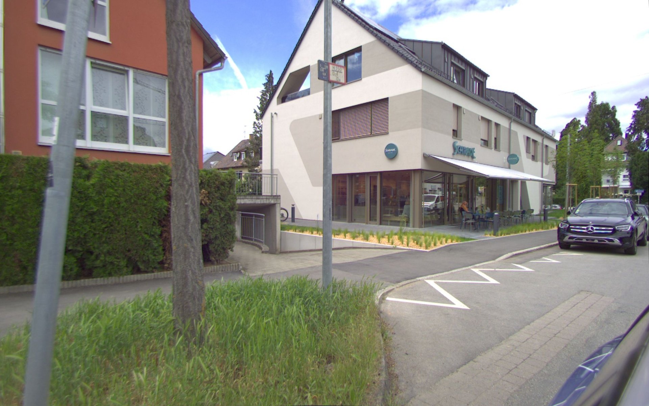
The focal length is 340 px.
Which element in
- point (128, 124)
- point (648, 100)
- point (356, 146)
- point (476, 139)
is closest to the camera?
point (128, 124)

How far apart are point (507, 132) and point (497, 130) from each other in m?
1.24

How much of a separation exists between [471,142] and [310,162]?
30.6 feet

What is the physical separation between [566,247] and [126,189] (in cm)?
1256

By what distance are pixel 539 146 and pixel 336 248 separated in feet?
84.1

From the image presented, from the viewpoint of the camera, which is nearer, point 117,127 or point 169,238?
point 169,238

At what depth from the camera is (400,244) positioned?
432 inches

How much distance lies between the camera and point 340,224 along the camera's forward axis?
55.7 ft

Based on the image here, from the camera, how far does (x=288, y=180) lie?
2203 cm

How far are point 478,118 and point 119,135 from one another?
1827 cm

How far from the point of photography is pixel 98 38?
1.40 meters

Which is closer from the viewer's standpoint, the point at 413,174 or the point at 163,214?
the point at 163,214

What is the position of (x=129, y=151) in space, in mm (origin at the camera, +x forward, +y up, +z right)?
(9193, 1246, -5233)

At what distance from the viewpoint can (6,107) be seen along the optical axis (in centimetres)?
751

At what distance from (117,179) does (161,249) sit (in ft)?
4.76

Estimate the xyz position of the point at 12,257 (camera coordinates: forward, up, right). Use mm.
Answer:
(4580, -764, -4199)

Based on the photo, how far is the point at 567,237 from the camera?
34.5 ft

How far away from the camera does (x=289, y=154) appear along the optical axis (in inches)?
866

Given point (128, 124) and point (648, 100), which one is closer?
point (128, 124)

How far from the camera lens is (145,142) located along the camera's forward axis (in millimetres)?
9894

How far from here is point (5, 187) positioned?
4533 millimetres

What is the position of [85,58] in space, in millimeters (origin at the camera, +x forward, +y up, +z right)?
(1464, 592, -1026)

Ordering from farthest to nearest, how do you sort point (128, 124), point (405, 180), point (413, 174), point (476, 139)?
point (405, 180)
point (476, 139)
point (413, 174)
point (128, 124)
